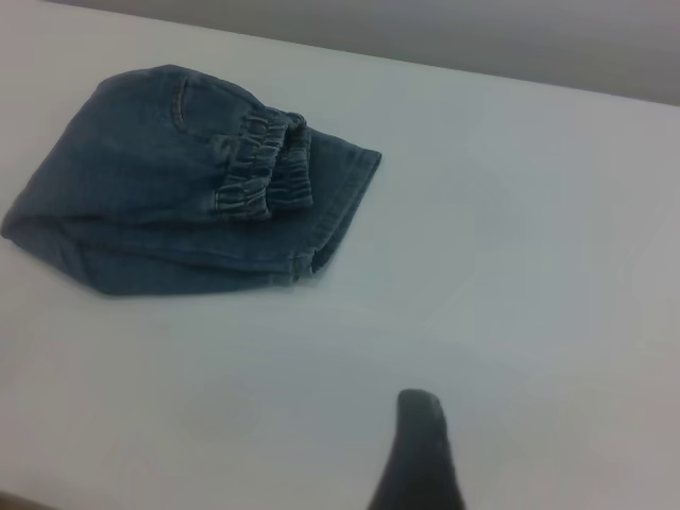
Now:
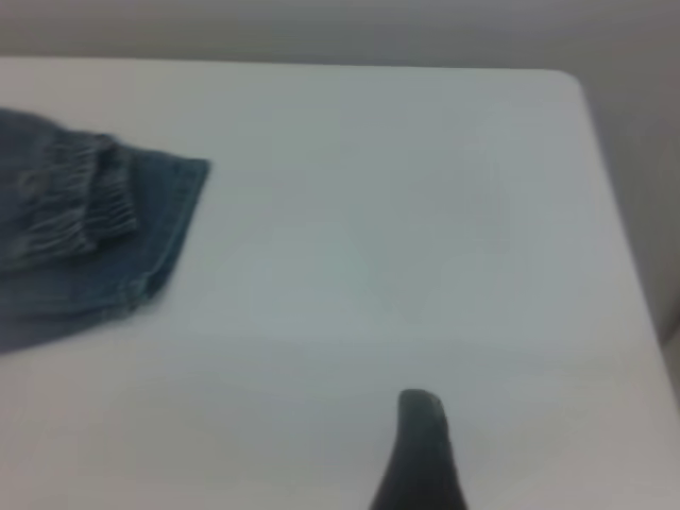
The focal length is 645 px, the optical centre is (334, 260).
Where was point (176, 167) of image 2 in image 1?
[351, 154]
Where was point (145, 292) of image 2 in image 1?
[309, 266]
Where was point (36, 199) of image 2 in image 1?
[228, 162]
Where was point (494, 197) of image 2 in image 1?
[669, 236]
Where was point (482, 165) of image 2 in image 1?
[660, 201]
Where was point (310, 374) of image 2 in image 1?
[454, 375]
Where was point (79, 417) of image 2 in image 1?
[236, 366]
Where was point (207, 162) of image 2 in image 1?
[379, 154]
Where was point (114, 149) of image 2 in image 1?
[300, 129]
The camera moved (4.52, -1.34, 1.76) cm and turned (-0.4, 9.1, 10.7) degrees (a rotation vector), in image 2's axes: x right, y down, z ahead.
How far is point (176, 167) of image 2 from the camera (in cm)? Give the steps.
In image 1: (351, 154)
Lens distortion: small
Without the rotation = (351, 154) rotated by (0.4, -9.1, -10.7) degrees = (228, 157)
Disparity in x = 228 − 176 = 52 px
Pixels from centre = 228 − 334 = -106 px
Depth = (focal length × move right − pixels from centre × move ahead) ÷ disparity = (645 × 4.52 − (-106) × 1.76) ÷ 52 = (2915.4 − (-186.56)) ÷ 52 = 3101.96 ÷ 52 = 59.7 cm
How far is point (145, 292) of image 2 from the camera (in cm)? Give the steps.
In image 1: (309, 266)
Lens distortion: small
Without the rotation = (309, 266) rotated by (0.4, -9.1, -10.7) degrees = (207, 276)
Disparity in x = 207 − 145 = 62 px
Pixels from centre = 207 − 334 = -127 px
Depth = (focal length × move right − pixels from centre × move ahead) ÷ disparity = (645 × 4.52 − (-127) × 1.76) ÷ 62 = (2915.4 − (-223.52)) ÷ 62 = 3138.92 ÷ 62 = 50.6 cm
